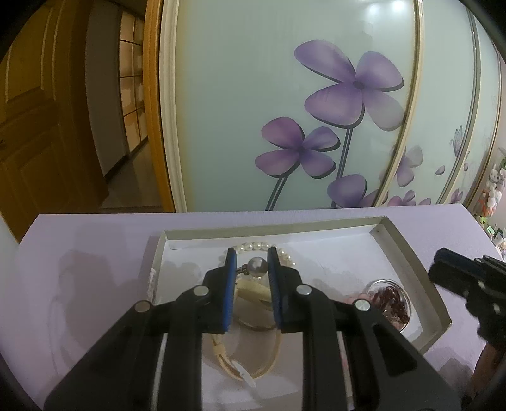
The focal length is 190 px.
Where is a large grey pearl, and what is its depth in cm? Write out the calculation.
Location: (257, 266)
Edge pixels: (257, 256), (257, 277)
Apparent size = 277 - 256 = 21 px
True size ≈ 1.3 cm
Distance from the camera = focal length × true size / apparent size = 190 × 1.3 / 21 = 11.8 cm
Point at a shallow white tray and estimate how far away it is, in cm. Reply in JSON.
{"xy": [338, 256], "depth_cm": 21.1}
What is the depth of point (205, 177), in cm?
59.5
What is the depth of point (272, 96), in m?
0.462
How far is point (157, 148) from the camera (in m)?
0.481
